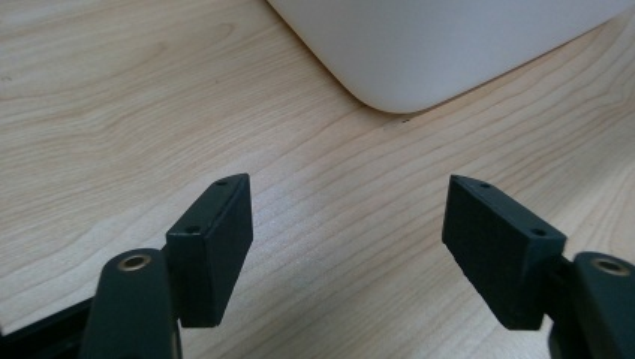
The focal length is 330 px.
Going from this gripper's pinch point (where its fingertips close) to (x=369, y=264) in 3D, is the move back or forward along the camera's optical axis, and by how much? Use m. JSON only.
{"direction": "forward", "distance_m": 0.022}

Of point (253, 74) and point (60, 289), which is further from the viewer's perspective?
point (253, 74)

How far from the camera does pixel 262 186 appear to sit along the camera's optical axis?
148 millimetres

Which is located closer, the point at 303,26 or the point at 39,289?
the point at 39,289

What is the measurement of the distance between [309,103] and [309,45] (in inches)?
1.34

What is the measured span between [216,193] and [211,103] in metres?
0.097

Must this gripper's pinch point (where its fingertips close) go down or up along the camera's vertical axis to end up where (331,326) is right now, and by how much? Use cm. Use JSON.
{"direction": "down", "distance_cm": 4.8}

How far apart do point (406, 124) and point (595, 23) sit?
0.488 feet

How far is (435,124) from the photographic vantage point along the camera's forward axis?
0.577 ft

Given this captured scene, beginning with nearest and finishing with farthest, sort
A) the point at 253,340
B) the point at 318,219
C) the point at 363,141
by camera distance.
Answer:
the point at 253,340 → the point at 318,219 → the point at 363,141

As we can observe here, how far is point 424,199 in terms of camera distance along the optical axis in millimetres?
153

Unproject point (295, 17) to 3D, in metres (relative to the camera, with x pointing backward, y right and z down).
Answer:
(-0.176, -0.012, -0.088)

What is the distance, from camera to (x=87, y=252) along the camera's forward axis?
0.127 meters

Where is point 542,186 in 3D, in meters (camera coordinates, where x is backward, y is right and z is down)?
(-0.162, 0.113, 0.003)

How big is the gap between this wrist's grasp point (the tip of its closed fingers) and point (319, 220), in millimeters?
32

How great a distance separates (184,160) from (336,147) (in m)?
0.072

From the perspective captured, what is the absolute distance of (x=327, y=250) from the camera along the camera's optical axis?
137mm

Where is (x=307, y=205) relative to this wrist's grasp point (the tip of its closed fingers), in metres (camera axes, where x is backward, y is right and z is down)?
(-0.032, -0.014, 0.004)

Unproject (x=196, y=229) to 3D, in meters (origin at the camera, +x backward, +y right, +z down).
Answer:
(-0.071, -0.026, 0.011)

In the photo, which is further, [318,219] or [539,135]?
[539,135]

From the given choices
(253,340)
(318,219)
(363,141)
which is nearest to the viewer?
(253,340)

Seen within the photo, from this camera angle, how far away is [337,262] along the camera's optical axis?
0.135 m

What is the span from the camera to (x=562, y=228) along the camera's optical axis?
15.1 cm

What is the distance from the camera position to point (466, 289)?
134 millimetres

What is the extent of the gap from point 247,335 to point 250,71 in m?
0.135

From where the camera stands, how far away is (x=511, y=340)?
0.125 meters
